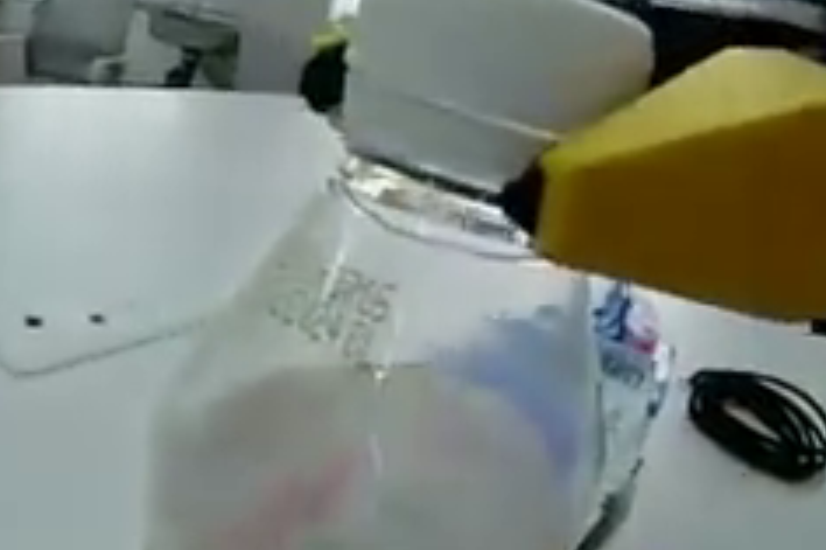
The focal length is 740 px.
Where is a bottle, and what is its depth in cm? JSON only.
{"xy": [379, 429], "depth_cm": 7.2}
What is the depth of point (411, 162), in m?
0.071
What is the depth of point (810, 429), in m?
0.411
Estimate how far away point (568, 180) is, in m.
0.056
